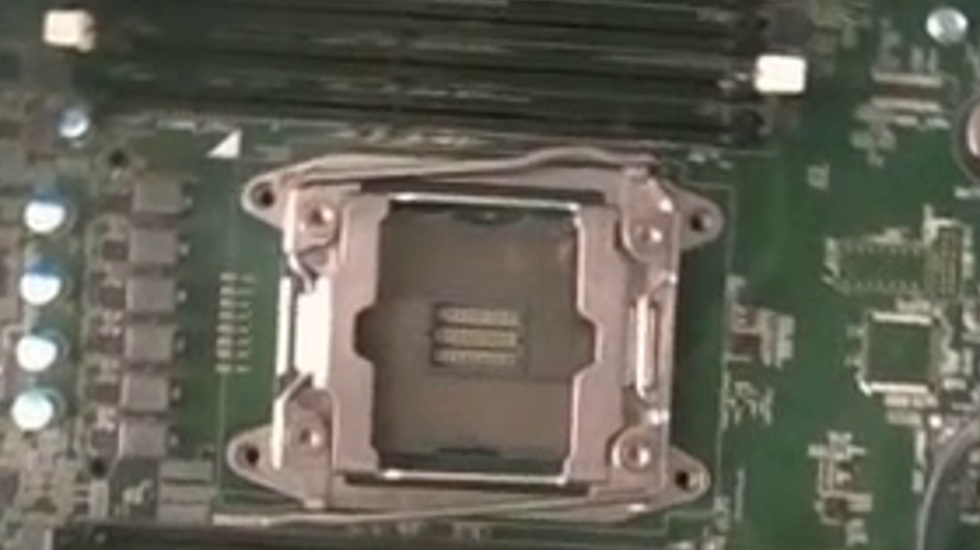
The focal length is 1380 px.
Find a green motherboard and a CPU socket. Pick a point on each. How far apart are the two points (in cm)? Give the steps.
Green motherboard: pixel (89, 148), depth ≈ 29.8 cm
CPU socket: pixel (477, 310), depth ≈ 29.7 cm
Difference in the image plane ≈ 9.1 cm
Depth difference = 29.8 - 29.7 = 0.1 cm
Distance = √(difference in the image plane² + depth difference²) = √(9.1² + 0.1²) = 9.1 cm
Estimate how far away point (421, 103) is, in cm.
29.9
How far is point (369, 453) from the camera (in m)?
0.291
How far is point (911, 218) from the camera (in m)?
0.303
